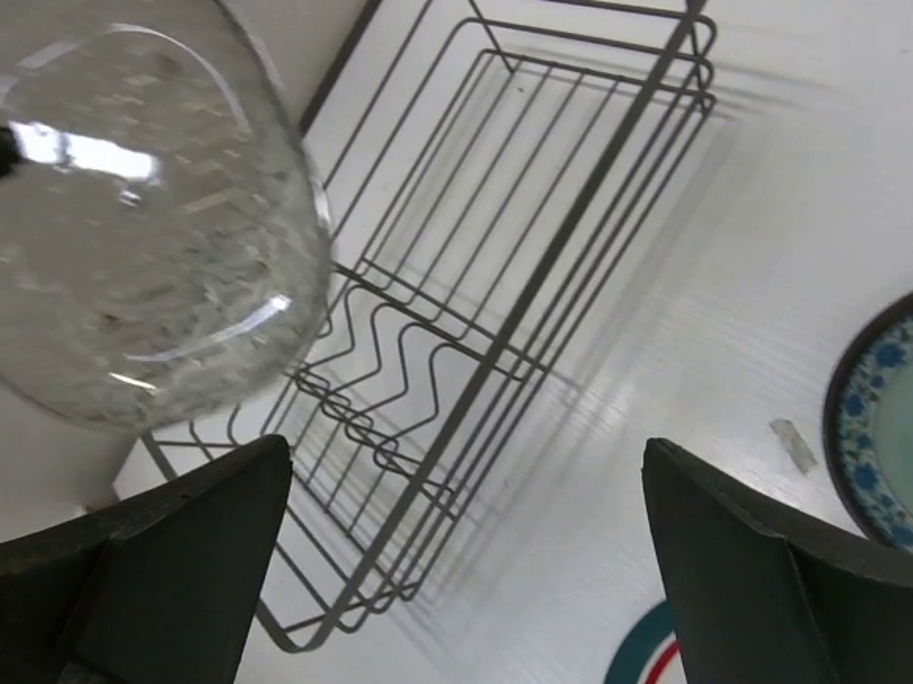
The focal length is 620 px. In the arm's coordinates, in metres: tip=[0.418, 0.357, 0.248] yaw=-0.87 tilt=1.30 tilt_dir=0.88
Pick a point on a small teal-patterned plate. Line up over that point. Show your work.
Small teal-patterned plate: pixel (901, 400)
Where the gripper would land: (711, 540)
Error right in the picture ≈ 0.097 m
Error up in the picture ≈ 0.058 m
Picture right, in the arm's axes = (cos(yaw), sin(yaw)) = (cos(-0.87), sin(-0.87)) = (0.645, -0.764)
Picture up, in the arm's axes = (-sin(yaw), cos(yaw)) = (0.764, 0.645)
Move = error right × picture right + error up × picture up = 0.097 × (0.645, -0.764) + 0.058 × (0.764, 0.645) = (0.107, -0.037) m
Target = tip + move = (0.418, 0.357) + (0.107, -0.037) = (0.525, 0.320) m
Distance to move = √(0.107² + (-0.037)²) = 0.113 m
Lined up before the move (within 0.02 m)? 0.113 ≥ 0.02, so no
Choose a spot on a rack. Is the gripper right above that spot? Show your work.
Rack: pixel (513, 134)
Where the gripper would land: (711, 540)
Error right in the picture ≈ -0.104 m
Error up in the picture ≈ 0.306 m
Picture right, in the arm's axes = (cos(yaw), sin(yaw)) = (cos(-0.87), sin(-0.87)) = (0.645, -0.764)
Picture up, in the arm's axes = (-sin(yaw), cos(yaw)) = (0.764, 0.645)
Move = error right × picture right + error up × picture up = -0.104 × (0.645, -0.764) + 0.306 × (0.764, 0.645) = (0.167, 0.277) m
Target = tip + move = (0.418, 0.357) + (0.167, 0.277) = (0.585, 0.634) m
Distance to move = √(0.167² + 0.277²) = 0.323 m
Lined up (within 0.02 m)? 0.323 ≥ 0.02, so no
